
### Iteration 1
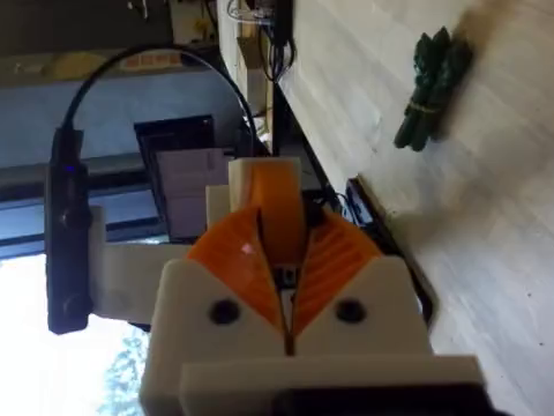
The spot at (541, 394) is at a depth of twenty-seven centimetres.
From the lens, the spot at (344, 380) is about ten centimetres away.

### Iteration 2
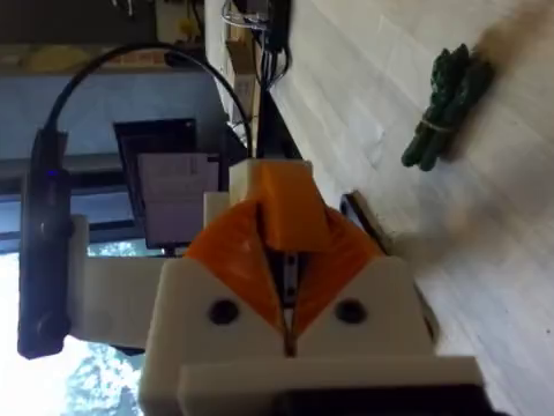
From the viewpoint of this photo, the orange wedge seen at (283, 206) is sixteen centimetres away.

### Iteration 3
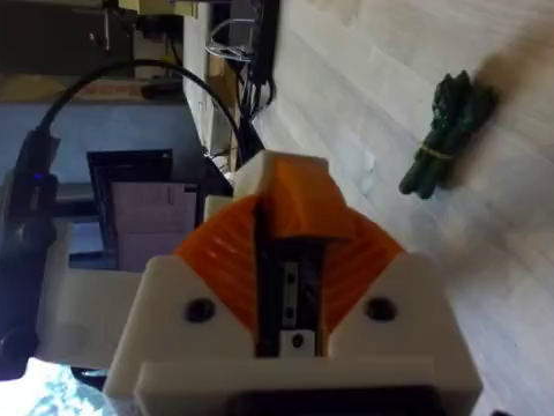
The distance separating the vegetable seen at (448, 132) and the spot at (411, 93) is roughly eight centimetres.
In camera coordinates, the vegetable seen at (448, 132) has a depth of twenty-nine centimetres.
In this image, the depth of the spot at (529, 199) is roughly twenty-five centimetres.
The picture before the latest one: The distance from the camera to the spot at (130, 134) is one hundred sixty-nine centimetres.
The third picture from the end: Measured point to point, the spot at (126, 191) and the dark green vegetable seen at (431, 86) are three hundred twenty-three centimetres apart.
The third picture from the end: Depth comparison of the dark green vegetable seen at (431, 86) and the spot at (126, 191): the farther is the spot at (126, 191).
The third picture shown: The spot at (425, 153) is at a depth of thirty centimetres.
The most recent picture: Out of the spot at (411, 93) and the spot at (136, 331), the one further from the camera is the spot at (411, 93).
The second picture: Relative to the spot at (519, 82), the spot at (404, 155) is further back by eight centimetres.
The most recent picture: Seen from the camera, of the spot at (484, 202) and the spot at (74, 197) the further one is the spot at (74, 197).
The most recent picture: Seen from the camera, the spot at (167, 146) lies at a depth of three hundred five centimetres.
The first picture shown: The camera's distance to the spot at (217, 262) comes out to sixteen centimetres.
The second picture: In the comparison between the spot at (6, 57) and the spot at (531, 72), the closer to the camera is the spot at (531, 72).
